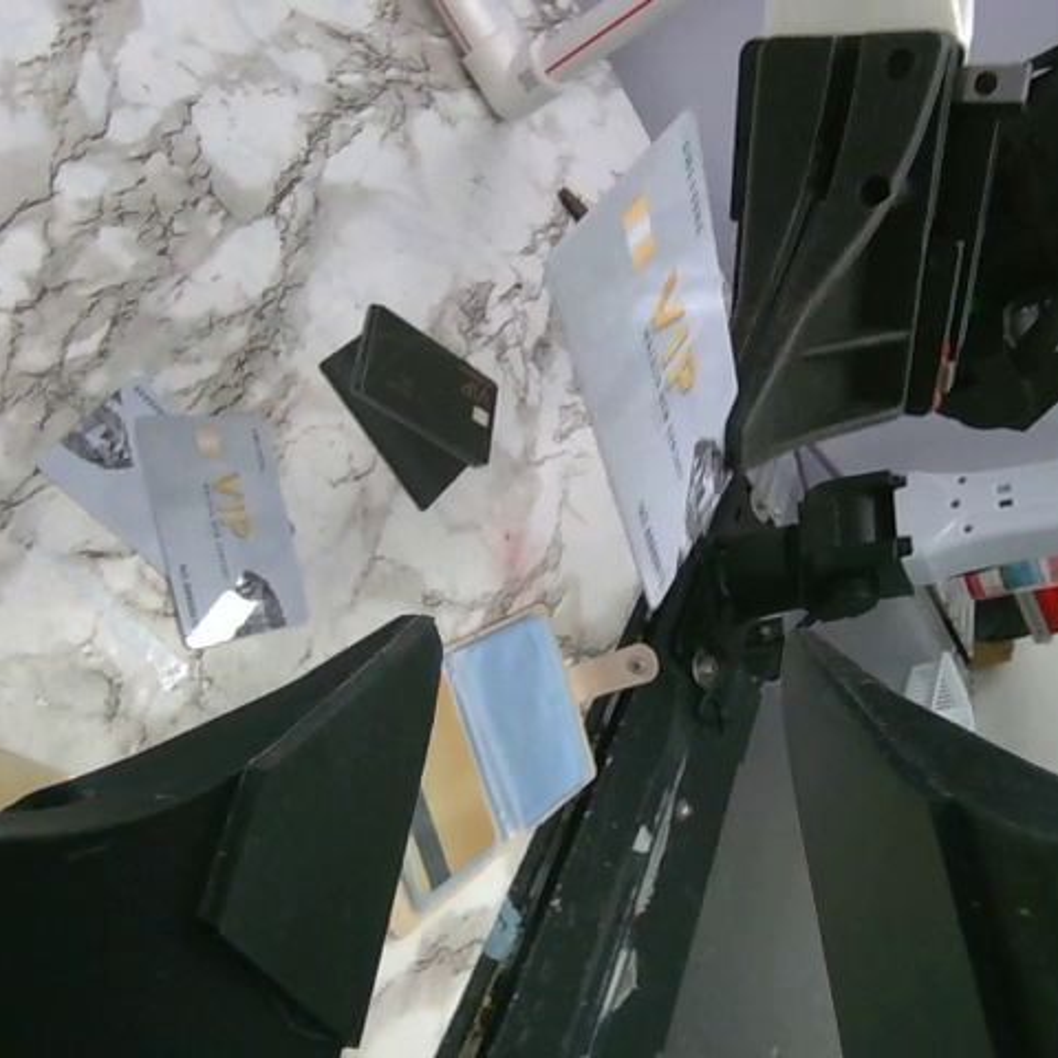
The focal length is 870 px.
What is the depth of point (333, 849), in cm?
8.9
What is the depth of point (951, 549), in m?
0.536
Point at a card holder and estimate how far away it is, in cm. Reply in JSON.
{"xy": [519, 730], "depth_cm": 43.8}
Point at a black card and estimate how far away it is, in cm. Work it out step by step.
Position in the image: (415, 397)
Endpoints: (360, 345), (491, 435)
Span in pixels = √((491 − 360)² + (435 − 345)²) = 159 px
True span ≈ 8.6 cm
Depth = focal length × true span ÷ span in pixels = 870 × 8.6 ÷ 159 = 47.1 cm
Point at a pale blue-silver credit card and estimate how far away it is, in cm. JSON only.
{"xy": [655, 364], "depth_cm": 16.1}
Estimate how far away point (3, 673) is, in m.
0.270
